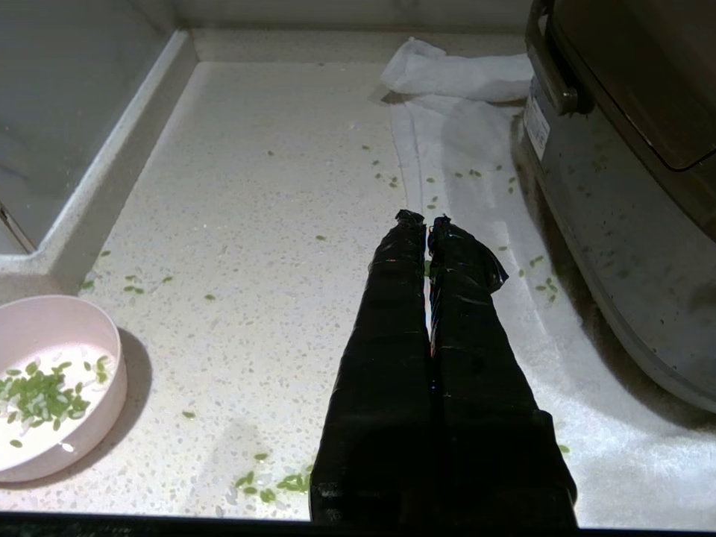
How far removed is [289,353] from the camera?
0.35 m

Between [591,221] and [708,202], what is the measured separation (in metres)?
0.10

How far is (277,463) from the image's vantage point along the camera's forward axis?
30.0 cm

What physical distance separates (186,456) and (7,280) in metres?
0.19

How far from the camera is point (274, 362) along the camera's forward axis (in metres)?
0.35

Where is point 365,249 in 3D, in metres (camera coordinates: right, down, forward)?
(0.008, -0.016, 0.418)

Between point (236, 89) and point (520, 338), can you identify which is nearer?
point (520, 338)

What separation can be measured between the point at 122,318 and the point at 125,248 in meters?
0.07

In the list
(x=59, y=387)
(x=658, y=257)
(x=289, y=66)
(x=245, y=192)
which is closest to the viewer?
(x=658, y=257)

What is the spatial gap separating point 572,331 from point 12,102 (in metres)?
0.43

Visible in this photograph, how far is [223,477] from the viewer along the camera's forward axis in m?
0.29

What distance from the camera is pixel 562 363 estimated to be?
33.7 cm

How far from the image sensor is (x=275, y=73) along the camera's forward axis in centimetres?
62.5

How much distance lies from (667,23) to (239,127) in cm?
41.7

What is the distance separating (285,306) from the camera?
379mm

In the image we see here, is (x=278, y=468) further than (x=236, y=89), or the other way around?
(x=236, y=89)

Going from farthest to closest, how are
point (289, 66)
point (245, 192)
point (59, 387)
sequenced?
point (289, 66), point (245, 192), point (59, 387)

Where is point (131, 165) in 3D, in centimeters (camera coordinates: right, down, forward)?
(-21.5, -9.8, 47.4)

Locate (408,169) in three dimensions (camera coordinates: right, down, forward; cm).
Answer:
(5.3, -9.9, 48.9)

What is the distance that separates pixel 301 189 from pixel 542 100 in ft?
0.75

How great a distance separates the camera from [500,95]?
21.95 inches

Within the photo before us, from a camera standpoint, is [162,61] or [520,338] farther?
[162,61]

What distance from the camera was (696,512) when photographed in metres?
0.27
